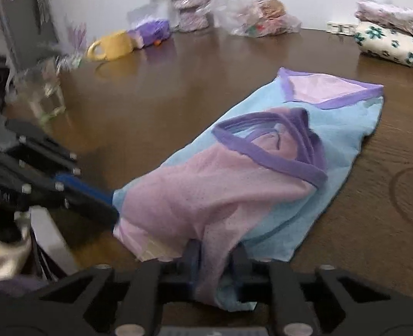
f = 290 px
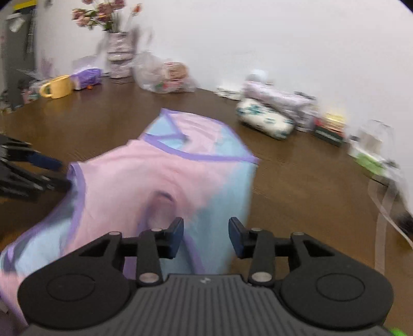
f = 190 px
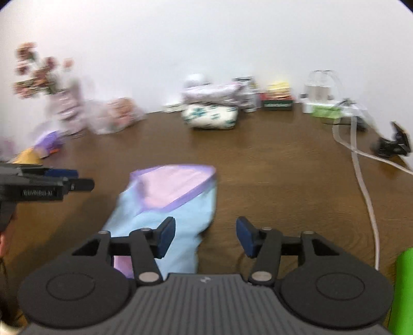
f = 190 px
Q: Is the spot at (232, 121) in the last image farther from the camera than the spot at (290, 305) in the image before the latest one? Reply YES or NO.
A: YES.
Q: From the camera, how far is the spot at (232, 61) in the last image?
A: 57.8cm.
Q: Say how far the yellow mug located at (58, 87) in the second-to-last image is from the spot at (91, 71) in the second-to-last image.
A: 17.2cm.
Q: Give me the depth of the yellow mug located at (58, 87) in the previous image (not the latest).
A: 53.6cm.
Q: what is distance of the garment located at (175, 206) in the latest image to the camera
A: 26.4cm.
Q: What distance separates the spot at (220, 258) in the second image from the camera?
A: 19.7cm.
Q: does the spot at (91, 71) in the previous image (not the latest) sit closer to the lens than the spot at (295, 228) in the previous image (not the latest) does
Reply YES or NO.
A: NO.
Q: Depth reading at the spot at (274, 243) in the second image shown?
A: 8.3cm.
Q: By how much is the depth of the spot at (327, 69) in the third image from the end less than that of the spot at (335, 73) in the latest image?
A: 6.6cm.
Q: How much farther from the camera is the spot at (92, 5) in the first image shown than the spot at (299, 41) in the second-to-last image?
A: 128.2cm.
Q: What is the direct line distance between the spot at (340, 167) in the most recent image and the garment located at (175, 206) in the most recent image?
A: 28.5cm.
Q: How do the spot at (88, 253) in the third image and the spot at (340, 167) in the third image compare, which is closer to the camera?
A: The spot at (88, 253) in the third image.
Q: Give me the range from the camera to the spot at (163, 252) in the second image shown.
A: 9.1cm.
